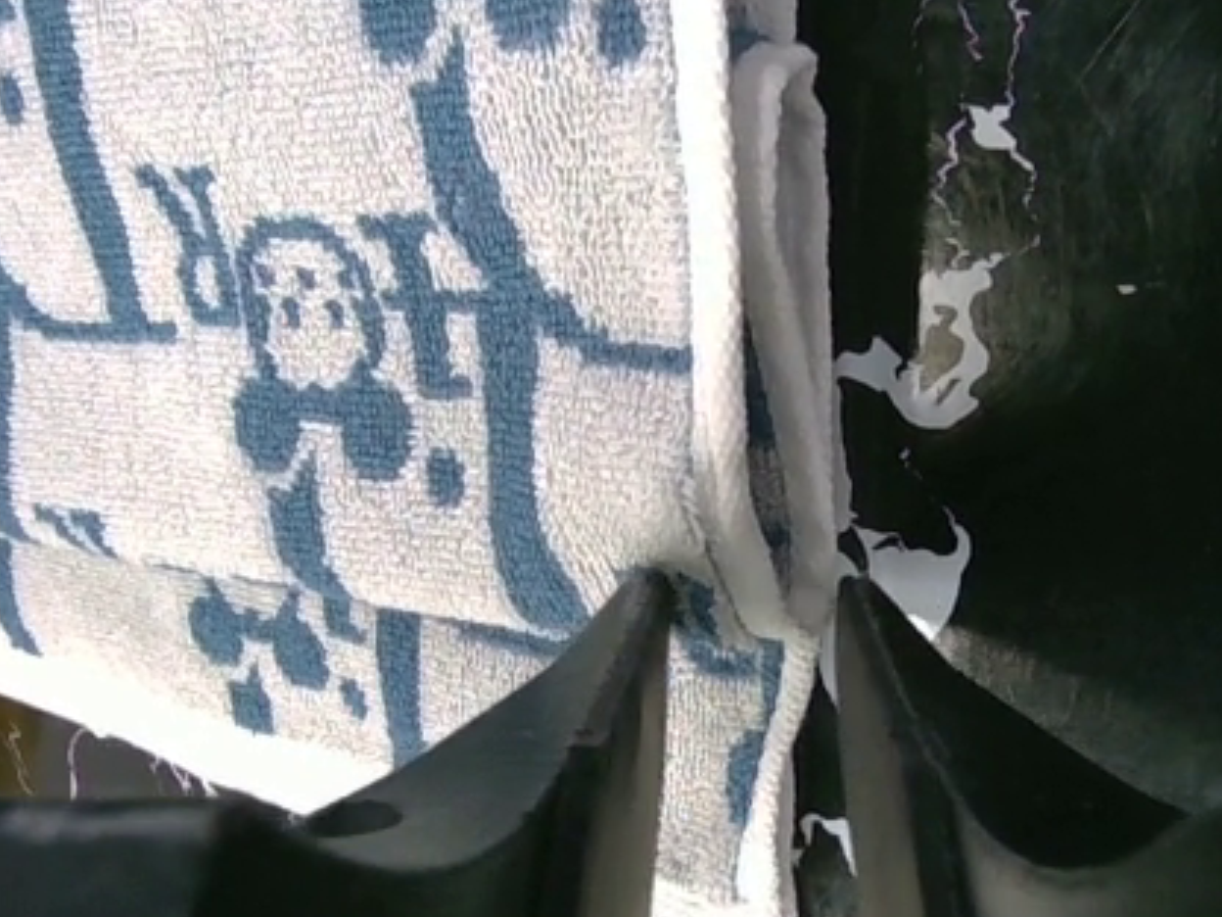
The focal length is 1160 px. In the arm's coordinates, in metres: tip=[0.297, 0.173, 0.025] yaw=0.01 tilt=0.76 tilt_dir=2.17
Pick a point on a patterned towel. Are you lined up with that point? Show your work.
Patterned towel: pixel (324, 280)
Going straight down, the gripper lands at: (750, 606)
Offset right in the image ≈ -0.057 m
Offset up in the image ≈ 0.042 m
Image right, in the arm's axes = (cos(yaw), sin(yaw)) = (cos(0.01), sin(0.01)) = (1.000, 0.010)
Image up, in the arm's axes = (-sin(yaw), cos(yaw)) = (-0.010, 1.000)
Move = offset right × image right + offset up × image up = -0.057 × (1.000, 0.010) + 0.042 × (-0.010, 1.000) = (-0.057, 0.041) m
Target = tip + move = (0.297, 0.173) + (-0.057, 0.041) = (0.240, 0.214) m
Distance to move = √((-0.057)² + 0.041²) = 0.070 m
Lined up (within 0.02 m)? 0.070 ≥ 0.02, so no
